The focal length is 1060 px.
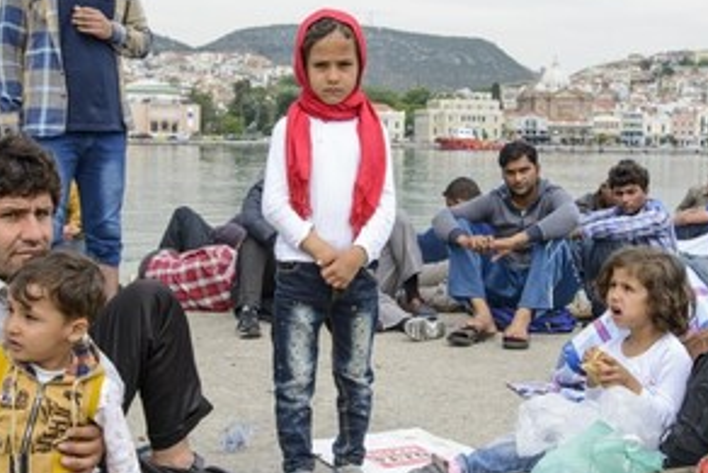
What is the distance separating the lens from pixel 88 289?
2.61 meters

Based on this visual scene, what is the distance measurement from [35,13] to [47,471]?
9.12ft

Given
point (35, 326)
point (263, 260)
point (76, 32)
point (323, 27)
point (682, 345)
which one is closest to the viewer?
point (35, 326)

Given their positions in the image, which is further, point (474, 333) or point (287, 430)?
point (474, 333)

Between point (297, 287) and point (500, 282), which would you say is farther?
point (500, 282)

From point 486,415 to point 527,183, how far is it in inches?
92.3

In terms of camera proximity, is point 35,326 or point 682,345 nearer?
point 35,326

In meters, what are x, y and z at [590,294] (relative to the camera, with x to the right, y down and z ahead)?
(1.62, 0.40, 7.29)

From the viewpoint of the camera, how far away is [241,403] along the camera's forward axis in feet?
16.5

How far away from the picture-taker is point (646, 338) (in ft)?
13.2

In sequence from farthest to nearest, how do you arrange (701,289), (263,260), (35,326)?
(263,260) > (701,289) > (35,326)

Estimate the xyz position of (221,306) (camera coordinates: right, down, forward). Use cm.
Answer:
(-95, 50, 758)

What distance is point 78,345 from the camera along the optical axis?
2.77 meters

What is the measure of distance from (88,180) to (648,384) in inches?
109

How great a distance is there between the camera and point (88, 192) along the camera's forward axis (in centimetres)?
508

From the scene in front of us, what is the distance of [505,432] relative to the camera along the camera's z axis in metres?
4.64

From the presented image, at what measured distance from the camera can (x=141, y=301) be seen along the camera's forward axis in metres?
3.08

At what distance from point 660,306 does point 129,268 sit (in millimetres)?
8570

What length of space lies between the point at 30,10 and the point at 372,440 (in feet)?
8.12

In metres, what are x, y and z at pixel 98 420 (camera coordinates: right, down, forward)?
(-0.66, 0.47, 2.70)

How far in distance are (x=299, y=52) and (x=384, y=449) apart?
1.64 meters

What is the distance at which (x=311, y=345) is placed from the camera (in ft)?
11.7

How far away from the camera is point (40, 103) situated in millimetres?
4777
